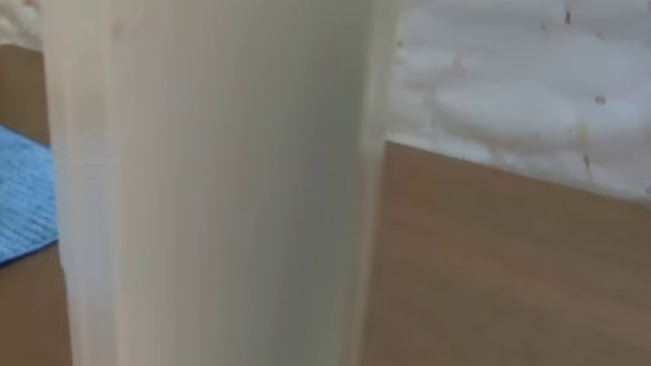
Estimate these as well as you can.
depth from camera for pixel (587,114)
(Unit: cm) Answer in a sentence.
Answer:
In this image, the depth of pixel (587,114) is roughly 48.2 cm.
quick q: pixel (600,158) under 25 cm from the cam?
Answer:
no
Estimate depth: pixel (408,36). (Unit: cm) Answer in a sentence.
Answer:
Relative to the camera, pixel (408,36) sits at a depth of 53.4 cm.
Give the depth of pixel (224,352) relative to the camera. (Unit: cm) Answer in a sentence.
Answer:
Seen from the camera, pixel (224,352) lies at a depth of 5.5 cm.
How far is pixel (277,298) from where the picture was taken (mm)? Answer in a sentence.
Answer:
The distance between the lens and pixel (277,298) is 55 mm.
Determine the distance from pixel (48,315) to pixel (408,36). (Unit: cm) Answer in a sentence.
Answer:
Measured point to point, pixel (48,315) and pixel (408,36) are 33.5 cm apart.
